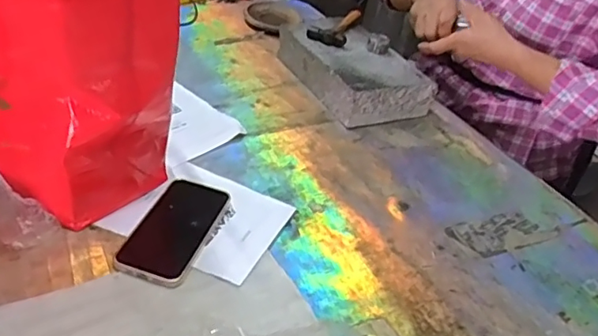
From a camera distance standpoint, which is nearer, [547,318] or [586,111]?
[547,318]

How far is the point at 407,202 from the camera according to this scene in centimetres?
68.9

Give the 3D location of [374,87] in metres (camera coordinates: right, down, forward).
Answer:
(0.105, -0.113, 0.780)

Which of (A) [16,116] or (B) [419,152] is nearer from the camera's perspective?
(A) [16,116]

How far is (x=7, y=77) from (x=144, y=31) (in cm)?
12.3

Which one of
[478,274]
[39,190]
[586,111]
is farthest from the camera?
[586,111]

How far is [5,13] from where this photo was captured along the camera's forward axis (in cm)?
41.6

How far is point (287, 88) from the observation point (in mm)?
848

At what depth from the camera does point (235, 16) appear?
1016mm

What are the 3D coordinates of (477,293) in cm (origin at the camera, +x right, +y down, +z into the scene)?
(18.8, 13.2, 59.1)

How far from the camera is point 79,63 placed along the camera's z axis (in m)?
0.453

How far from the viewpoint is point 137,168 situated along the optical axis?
0.605 m

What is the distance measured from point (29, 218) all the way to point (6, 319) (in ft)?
0.369

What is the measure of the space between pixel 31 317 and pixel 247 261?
8.07 inches

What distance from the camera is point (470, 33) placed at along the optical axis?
819mm

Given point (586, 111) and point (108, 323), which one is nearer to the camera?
point (108, 323)

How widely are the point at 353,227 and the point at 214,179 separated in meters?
0.172

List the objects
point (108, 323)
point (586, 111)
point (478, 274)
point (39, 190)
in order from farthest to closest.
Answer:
1. point (586, 111)
2. point (478, 274)
3. point (39, 190)
4. point (108, 323)

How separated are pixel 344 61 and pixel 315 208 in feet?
0.940

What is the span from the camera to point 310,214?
64.4cm

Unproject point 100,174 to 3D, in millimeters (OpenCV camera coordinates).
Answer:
(-201, 6, 555)

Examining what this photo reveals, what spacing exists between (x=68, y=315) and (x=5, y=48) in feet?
0.767

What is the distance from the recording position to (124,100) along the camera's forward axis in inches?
19.84
